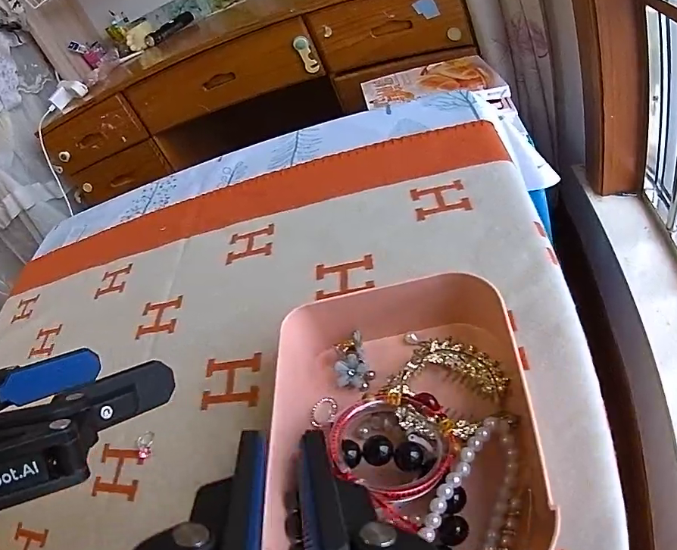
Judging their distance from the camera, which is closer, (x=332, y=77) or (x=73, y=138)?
(x=332, y=77)

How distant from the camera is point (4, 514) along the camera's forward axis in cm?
28.4

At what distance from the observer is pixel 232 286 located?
1.271ft

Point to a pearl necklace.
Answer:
(460, 476)

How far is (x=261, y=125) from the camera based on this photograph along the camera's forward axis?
113.8 centimetres

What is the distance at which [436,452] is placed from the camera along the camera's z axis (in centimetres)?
20.5

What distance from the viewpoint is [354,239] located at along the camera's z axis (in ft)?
1.243

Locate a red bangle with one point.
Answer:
[341,445]

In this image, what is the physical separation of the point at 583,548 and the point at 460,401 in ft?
0.353

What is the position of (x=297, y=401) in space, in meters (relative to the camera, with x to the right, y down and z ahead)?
(-0.023, 0.072, 0.256)

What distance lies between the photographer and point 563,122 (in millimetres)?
928

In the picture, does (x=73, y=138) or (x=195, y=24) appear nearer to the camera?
(x=73, y=138)

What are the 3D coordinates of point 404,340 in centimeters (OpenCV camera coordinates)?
(4.2, 4.1, 29.1)

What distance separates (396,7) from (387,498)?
0.946 meters

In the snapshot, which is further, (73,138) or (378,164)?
(73,138)

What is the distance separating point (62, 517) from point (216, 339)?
0.190 meters

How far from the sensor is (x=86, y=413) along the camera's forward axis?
0.453 ft

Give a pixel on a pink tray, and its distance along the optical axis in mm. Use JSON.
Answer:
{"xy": [392, 294], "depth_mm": 271}

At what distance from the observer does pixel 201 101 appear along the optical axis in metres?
1.044

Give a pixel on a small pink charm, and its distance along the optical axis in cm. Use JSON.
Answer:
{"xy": [143, 445], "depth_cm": 29.6}

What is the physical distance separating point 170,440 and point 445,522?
201mm
